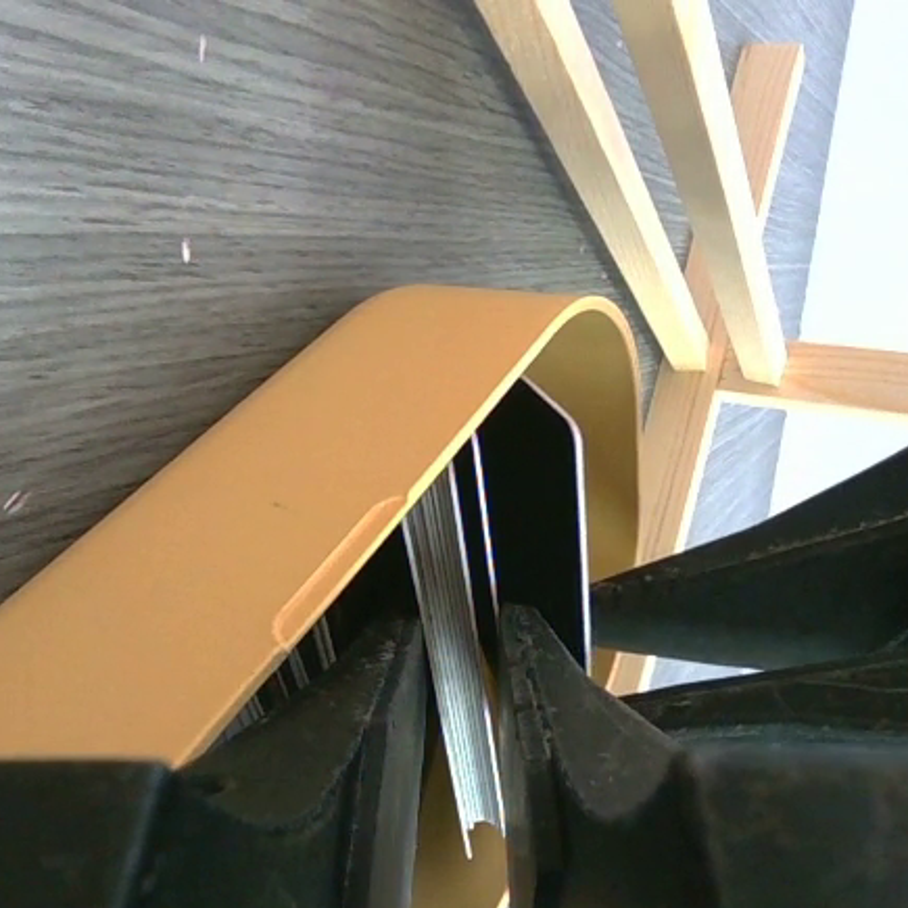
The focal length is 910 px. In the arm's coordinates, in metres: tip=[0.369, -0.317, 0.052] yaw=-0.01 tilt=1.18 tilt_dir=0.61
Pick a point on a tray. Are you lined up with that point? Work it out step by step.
Tray: pixel (278, 566)
Going straight down, the gripper lands at: (291, 579)
Error right in the picture ≈ -0.045 m
Error up in the picture ≈ 0.025 m
Picture right, in the arm's axes = (cos(yaw), sin(yaw)) = (cos(-0.01), sin(-0.01)) = (1.000, -0.010)
Picture up, in the arm's axes = (-sin(yaw), cos(yaw)) = (0.010, 1.000)
Move = error right × picture right + error up × picture up = -0.045 × (1.000, -0.010) + 0.025 × (0.010, 1.000) = (-0.045, 0.025) m
Goal = tip + move = (0.369, -0.317) + (-0.045, 0.025) = (0.324, -0.292) m
Length of the move = √((-0.045)² + 0.025²) = 0.051 m
Lined up (within 0.02 m)? 0.051 ≥ 0.02, so no
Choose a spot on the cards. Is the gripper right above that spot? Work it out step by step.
Cards: pixel (535, 504)
Going straight down, the gripper lands at: (291, 579)
Error right in the picture ≈ 0.012 m
Error up in the picture ≈ 0.017 m
Picture right, in the arm's axes = (cos(yaw), sin(yaw)) = (cos(-0.01), sin(-0.01)) = (1.000, -0.010)
Picture up, in the arm's axes = (-sin(yaw), cos(yaw)) = (0.010, 1.000)
Move = error right × picture right + error up × picture up = 0.012 × (1.000, -0.010) + 0.017 × (0.010, 1.000) = (0.012, 0.017) m
Goal = tip + move = (0.369, -0.317) + (0.012, 0.017) = (0.381, -0.300) m
Length of the move = √(0.012² + 0.017²) = 0.021 m
Lined up (within 0.02 m)? 0.021 ≥ 0.02, so no
